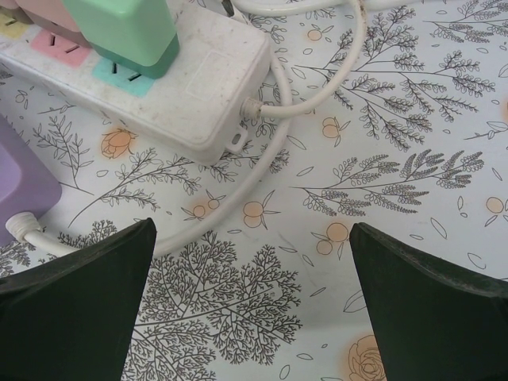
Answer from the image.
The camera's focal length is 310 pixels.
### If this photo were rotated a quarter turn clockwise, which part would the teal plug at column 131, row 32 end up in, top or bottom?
top

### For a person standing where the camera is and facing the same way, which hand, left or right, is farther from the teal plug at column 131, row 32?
right

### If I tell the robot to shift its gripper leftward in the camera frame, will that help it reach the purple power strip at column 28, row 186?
yes

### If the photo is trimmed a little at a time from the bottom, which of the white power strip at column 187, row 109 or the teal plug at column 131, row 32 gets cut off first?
the white power strip

